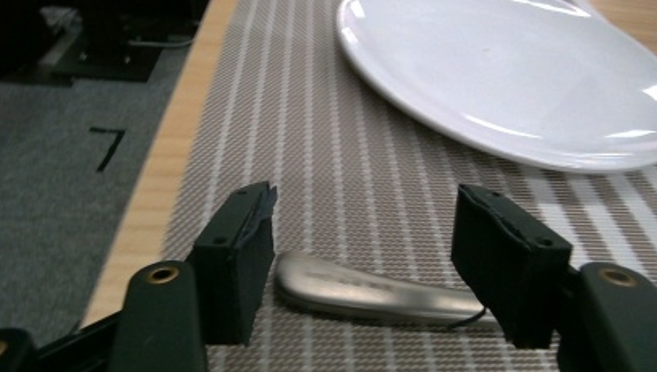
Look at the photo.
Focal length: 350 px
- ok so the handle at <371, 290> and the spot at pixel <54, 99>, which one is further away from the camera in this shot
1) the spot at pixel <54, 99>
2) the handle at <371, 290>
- 1
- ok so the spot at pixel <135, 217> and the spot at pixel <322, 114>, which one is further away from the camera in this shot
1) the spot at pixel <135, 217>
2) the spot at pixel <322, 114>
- 2
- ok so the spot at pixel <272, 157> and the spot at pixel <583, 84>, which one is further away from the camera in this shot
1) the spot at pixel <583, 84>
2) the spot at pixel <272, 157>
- 1
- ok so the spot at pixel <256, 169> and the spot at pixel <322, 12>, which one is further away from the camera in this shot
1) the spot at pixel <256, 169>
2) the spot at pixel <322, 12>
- 2
